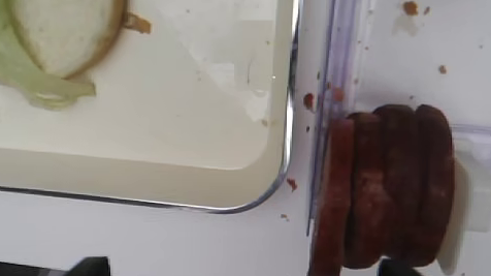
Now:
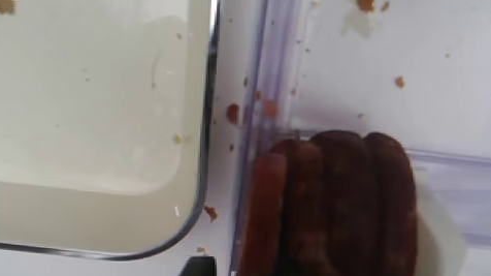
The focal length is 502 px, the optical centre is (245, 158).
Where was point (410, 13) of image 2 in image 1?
[447, 15]
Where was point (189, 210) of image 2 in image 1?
[277, 170]
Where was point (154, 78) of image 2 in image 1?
[249, 75]
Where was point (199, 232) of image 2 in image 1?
[282, 200]
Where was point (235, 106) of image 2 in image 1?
[310, 95]
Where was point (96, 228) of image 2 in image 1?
[205, 192]
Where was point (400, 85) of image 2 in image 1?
[443, 72]
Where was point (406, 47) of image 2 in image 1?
[446, 41]
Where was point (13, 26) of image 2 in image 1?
[149, 42]
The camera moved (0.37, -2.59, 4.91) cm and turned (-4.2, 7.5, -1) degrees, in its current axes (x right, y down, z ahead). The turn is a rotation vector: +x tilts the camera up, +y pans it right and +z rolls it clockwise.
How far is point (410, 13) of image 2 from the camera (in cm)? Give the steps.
Match in image 1: (447, 15)
Lens distortion: small
With the camera's turn undone = (447, 15) rotated by (4.2, -7.5, 1) degrees = (380, -16)
Parallax in x = 380 - 410 = -30 px
Pixels from centre = 380 - 245 = 135 px
Depth = (focal length * move right - pixels from centre * move ahead) / parallax = (502 * 0.37 - 135 * 4.91) / (-30) = (185.74 - 662.85) / (-30) = -477.11 / (-30) = 15.9 cm
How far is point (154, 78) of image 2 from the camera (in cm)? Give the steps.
Match in image 1: (249, 75)
Lens distortion: small
With the camera's turn undone = (249, 75) rotated by (4.2, -7.5, 1) degrees = (184, 35)
Parallax in y = 35 - 78 = -43 px
Pixels from centre = 35 - 158 = -123 px
Depth = (focal length * move down - pixels from centre * move ahead) / parallax = (502 * (-2.59) - (-123) * 4.91) / (-43) = (-1300.18 - (-603.93)) / (-43) = -696.25 / (-43) = 16.2 cm
